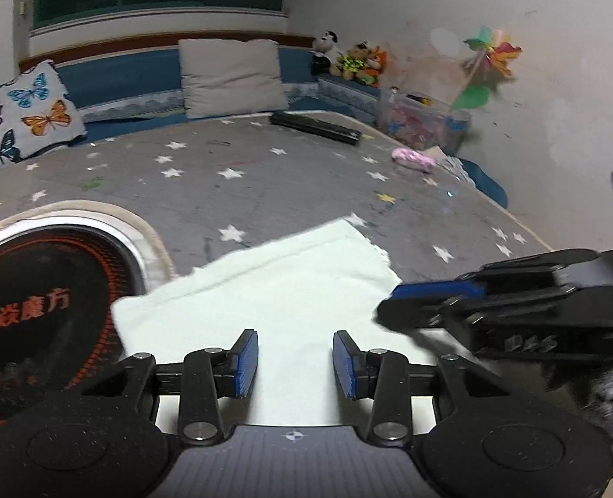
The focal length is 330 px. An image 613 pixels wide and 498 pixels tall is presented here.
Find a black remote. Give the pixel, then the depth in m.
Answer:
(315, 128), 0.517 m

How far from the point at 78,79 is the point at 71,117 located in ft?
0.920

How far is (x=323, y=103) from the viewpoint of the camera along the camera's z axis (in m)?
1.897

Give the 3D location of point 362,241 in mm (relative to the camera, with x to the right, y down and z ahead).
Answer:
(42, -5, 238)

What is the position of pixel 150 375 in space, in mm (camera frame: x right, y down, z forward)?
(-45, 36, 81)

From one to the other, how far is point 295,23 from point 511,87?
183.7 cm

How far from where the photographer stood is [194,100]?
150.7 centimetres

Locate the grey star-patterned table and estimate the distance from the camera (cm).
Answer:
(250, 178), 36.7 cm

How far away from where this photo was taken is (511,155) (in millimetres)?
1265

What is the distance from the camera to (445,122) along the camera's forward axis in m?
1.280

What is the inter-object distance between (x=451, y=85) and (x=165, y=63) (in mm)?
1501

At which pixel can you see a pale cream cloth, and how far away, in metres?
(276, 297), 0.194 metres

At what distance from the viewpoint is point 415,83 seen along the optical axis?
5.191 ft

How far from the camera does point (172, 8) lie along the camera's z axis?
172.0 cm

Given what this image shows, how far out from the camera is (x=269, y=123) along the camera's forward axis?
540mm

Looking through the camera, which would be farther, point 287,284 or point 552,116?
point 552,116

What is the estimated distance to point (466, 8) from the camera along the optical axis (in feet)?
3.759

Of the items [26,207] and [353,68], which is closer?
[26,207]

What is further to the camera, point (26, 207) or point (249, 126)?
point (249, 126)

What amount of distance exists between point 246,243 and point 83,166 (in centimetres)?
27.8
